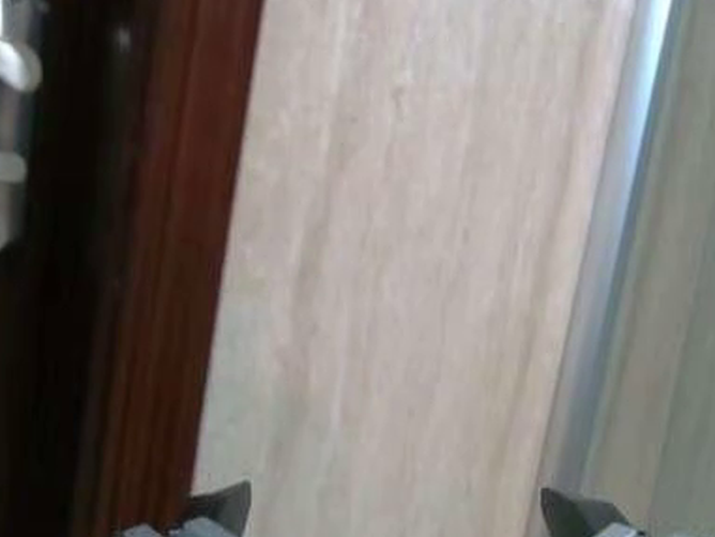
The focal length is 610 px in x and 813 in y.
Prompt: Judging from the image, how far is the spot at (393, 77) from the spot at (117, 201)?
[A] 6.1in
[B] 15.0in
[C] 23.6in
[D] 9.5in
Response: [D] 9.5in

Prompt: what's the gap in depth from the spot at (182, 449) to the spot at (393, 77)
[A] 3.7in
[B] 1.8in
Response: [A] 3.7in

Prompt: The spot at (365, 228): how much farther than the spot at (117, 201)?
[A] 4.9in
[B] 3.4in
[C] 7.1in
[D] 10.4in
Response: [A] 4.9in

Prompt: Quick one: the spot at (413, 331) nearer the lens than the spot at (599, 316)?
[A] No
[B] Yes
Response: [B] Yes

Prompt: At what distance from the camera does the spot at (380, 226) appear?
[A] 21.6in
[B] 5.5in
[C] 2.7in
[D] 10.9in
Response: [A] 21.6in

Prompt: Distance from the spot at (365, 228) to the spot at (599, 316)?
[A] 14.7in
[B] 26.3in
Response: [A] 14.7in

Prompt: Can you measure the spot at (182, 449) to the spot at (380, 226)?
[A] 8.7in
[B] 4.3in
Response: [A] 8.7in

